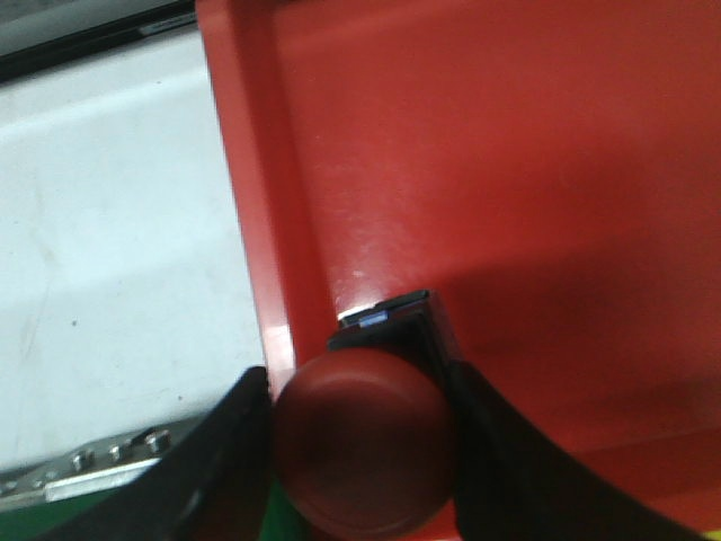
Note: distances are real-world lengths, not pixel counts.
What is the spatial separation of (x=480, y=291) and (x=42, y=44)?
0.228 metres

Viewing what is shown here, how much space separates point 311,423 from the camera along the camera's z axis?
0.098m

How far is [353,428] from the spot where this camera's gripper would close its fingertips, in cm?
2.0

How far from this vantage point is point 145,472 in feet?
0.250

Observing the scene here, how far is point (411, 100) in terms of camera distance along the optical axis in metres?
0.240

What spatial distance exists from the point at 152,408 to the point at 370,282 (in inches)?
4.47

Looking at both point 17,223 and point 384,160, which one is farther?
point 17,223

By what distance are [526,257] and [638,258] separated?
0.140 feet

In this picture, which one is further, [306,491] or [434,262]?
[434,262]

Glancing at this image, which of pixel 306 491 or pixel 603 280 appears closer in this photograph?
pixel 306 491

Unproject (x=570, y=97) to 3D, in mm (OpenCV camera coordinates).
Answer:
(88, -66, 231)

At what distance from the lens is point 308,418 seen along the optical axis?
0.321ft

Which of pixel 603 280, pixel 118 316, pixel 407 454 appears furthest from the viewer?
pixel 118 316

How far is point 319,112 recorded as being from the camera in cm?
24.5

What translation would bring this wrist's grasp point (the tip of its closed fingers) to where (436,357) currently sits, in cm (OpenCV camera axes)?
(1.4, -1.0, 0.3)

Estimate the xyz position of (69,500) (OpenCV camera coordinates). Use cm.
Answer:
(-9.2, 7.8, 17.8)

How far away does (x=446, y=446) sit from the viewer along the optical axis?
0.314 feet

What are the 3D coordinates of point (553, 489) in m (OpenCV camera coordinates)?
(0.025, 0.029, 0.071)

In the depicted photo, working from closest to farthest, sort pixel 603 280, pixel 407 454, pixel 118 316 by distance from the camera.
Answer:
pixel 407 454
pixel 603 280
pixel 118 316

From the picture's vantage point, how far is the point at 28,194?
0.264 metres

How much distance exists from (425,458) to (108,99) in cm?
23.6

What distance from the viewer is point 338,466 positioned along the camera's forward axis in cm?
9.7

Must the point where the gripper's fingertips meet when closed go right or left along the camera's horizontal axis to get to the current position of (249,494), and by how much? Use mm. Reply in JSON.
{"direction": "left", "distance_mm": 20}

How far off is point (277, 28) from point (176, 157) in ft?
0.241

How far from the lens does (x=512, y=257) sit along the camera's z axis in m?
0.231

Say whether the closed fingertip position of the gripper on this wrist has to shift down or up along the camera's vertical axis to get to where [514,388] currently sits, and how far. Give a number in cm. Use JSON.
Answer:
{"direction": "down", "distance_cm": 2.1}
